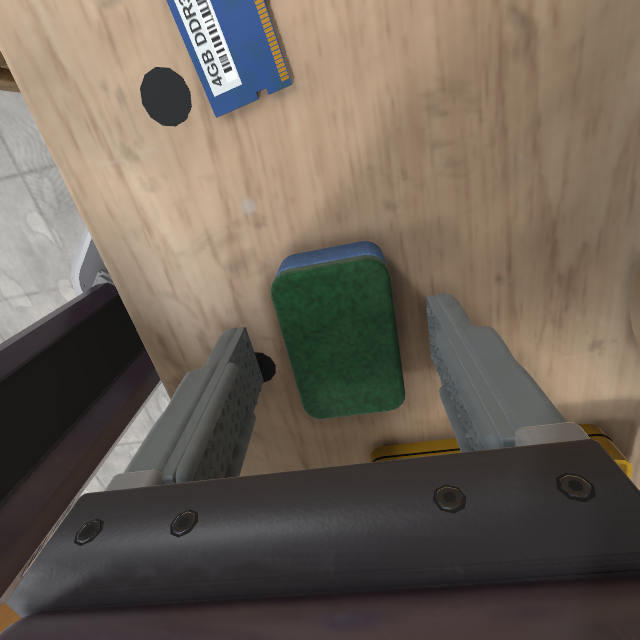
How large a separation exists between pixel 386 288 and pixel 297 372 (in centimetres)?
5.1

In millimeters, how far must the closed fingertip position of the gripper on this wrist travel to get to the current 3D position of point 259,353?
48

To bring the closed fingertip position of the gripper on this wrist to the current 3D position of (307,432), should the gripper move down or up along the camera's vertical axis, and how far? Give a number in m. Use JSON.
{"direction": "down", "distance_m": 0.054}

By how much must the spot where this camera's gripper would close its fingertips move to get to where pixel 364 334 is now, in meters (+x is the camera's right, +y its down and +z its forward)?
(0.009, -0.003, -0.011)

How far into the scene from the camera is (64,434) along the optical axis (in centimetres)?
53.8

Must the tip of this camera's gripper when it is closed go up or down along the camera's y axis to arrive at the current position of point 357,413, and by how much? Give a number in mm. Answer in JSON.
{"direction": "down", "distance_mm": 32}

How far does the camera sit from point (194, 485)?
2.68 inches

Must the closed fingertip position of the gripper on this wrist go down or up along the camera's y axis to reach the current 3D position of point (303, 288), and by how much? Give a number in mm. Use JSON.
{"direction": "up", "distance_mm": 20}

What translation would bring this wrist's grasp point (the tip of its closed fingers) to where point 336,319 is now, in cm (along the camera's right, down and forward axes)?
(-0.2, -0.9, -1.3)

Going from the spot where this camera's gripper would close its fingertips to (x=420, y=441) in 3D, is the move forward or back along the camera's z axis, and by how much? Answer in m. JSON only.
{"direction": "forward", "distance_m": 0.050}

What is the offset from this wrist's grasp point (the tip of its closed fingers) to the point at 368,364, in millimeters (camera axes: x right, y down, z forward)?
(12, 9, -5)

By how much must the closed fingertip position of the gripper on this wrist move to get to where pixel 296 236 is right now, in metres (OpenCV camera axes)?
(-0.018, -0.044, 0.002)

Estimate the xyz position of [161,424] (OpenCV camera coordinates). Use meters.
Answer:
(-0.044, 0.029, 0.103)

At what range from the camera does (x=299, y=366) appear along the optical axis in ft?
0.494

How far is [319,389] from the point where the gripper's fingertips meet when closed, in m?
0.022

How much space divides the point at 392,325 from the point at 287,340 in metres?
0.041

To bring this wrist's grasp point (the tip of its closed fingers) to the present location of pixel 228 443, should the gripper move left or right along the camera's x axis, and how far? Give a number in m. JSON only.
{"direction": "left", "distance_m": 0.037}

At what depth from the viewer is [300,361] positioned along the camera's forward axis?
149 mm

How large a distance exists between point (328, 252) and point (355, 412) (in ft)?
0.228

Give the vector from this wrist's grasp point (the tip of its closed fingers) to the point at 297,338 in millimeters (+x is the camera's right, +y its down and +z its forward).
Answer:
(-17, -1, -8)
